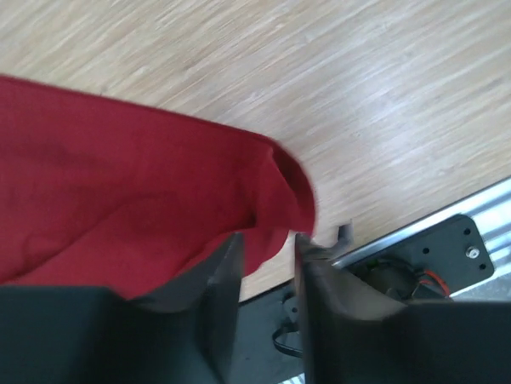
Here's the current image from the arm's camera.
Sideways adjustment for the red cloth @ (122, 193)? A rough figure will do. From here, 141 millimeters to the left.
how far do the fingers have to go forward to get to the red cloth
A rough figure will do. 126 millimeters forward.
